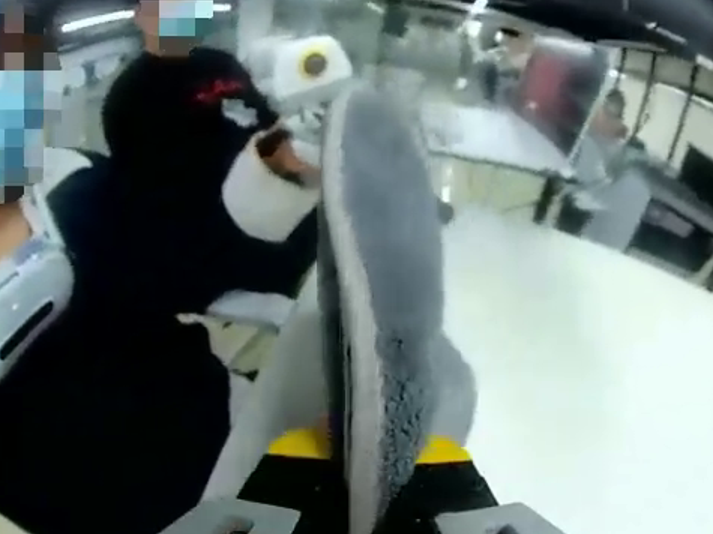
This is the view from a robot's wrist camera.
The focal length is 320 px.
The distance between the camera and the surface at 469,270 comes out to 42.3 centimetres.
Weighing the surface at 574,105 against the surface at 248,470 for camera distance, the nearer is the surface at 248,470.
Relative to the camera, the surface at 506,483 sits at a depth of 20.7 centimetres.
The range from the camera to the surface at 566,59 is 40.0 centimetres.
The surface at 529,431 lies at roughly 24.6 centimetres from the camera.
